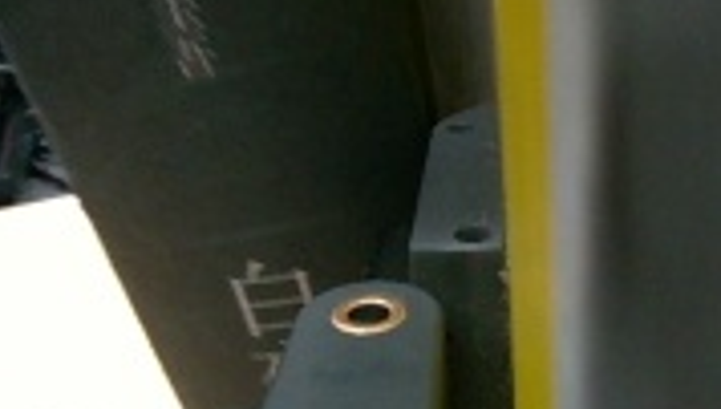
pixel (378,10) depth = 10 cm.
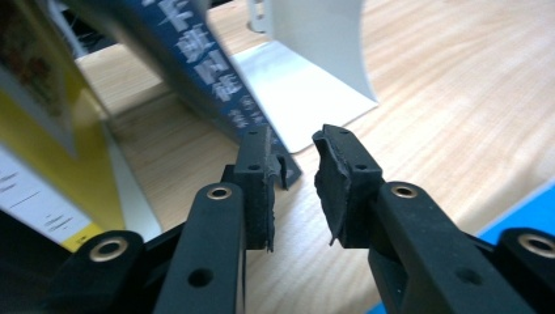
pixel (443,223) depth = 6 cm.
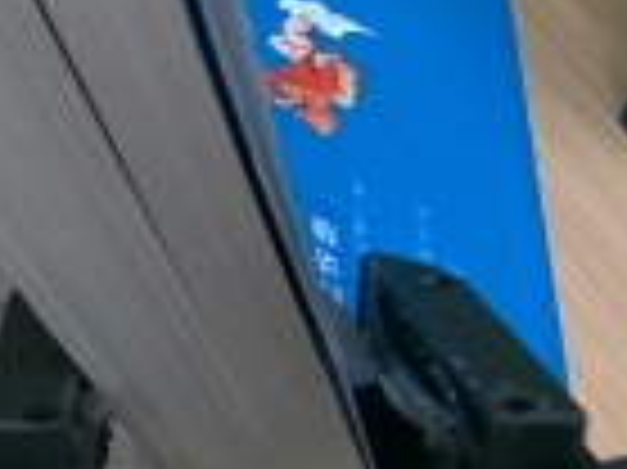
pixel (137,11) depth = 6 cm.
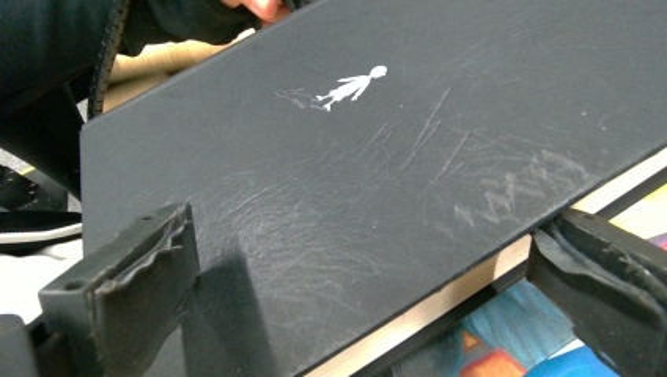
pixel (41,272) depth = 23 cm.
